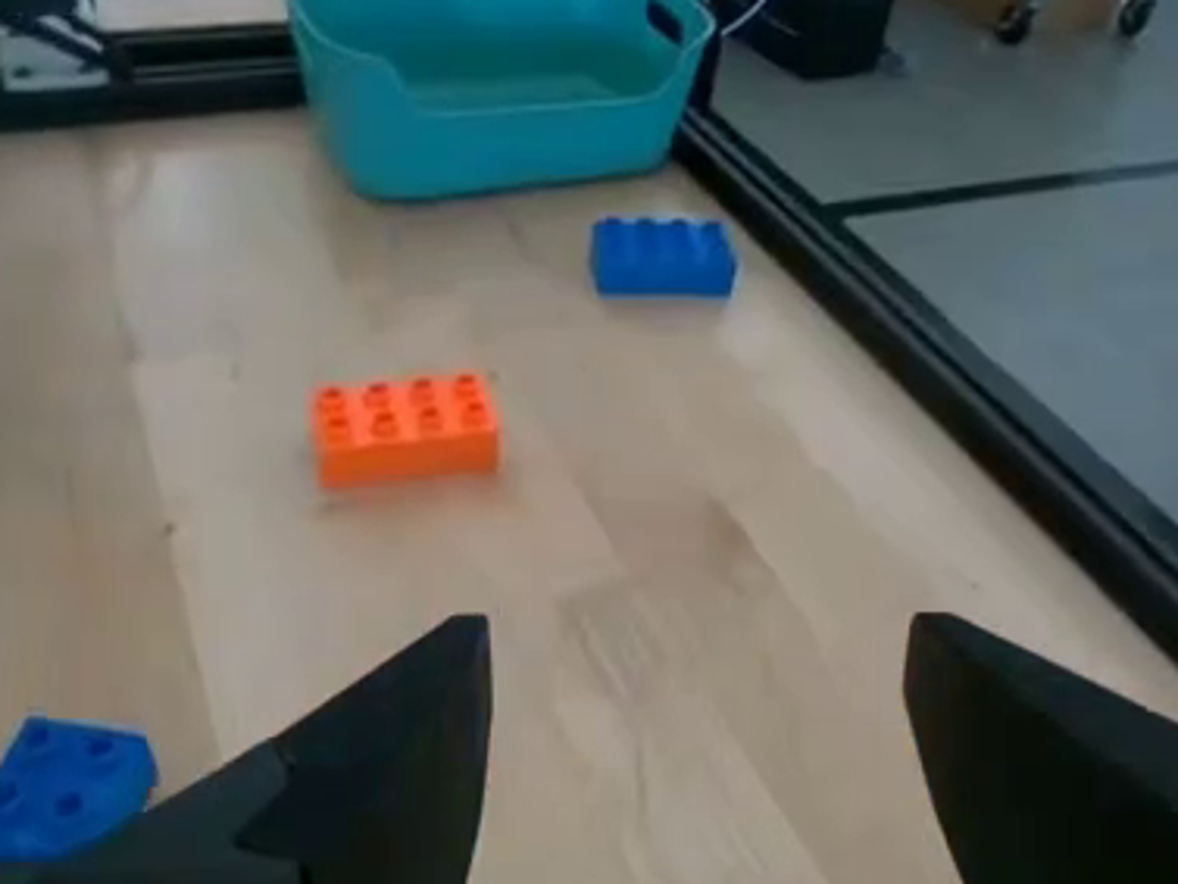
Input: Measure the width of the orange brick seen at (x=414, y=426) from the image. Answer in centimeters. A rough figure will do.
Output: 4 centimeters
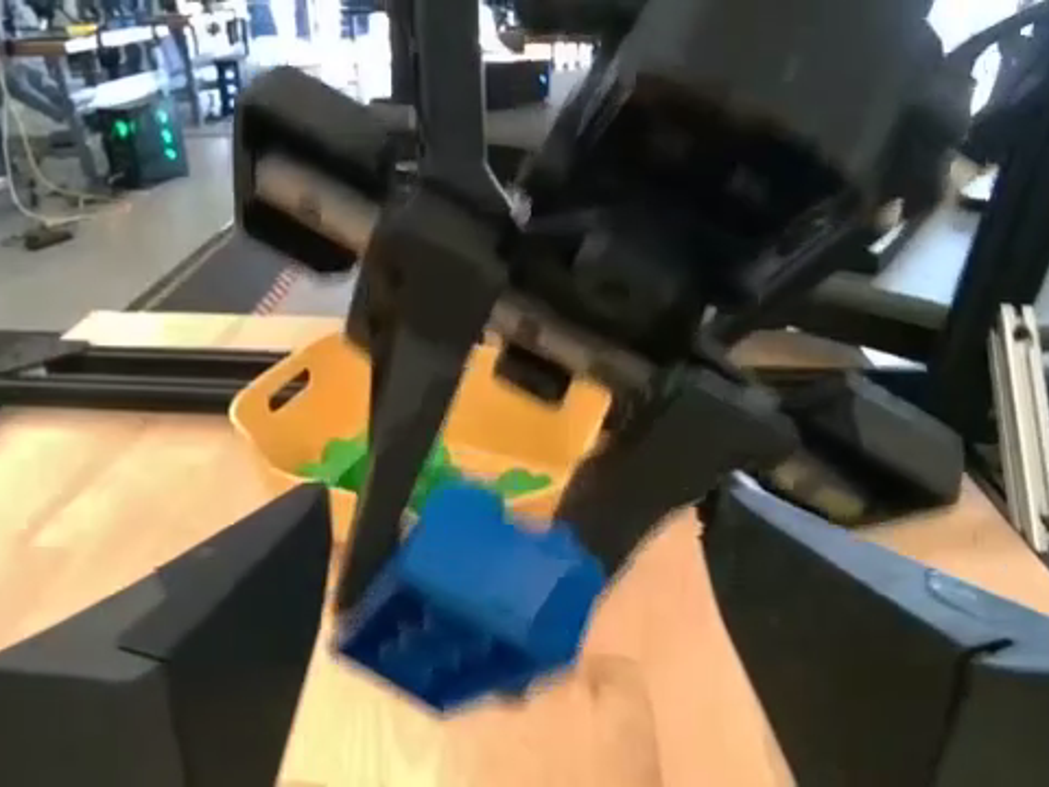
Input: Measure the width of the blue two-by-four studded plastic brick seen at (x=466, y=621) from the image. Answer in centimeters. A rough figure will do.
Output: 3 centimeters
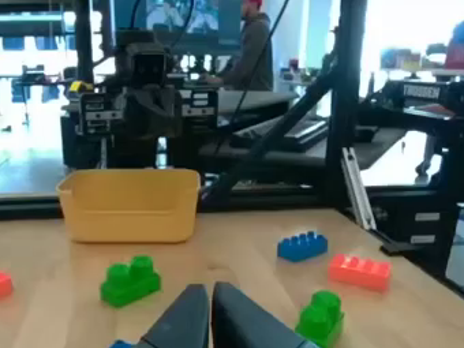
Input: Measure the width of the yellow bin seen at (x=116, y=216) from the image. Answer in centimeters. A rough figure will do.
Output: 18 centimeters
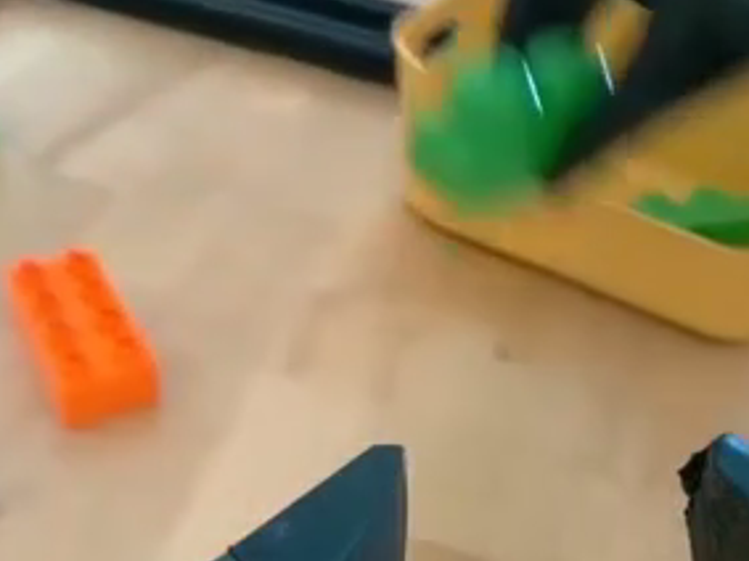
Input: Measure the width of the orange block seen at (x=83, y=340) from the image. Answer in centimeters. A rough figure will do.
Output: 3 centimeters
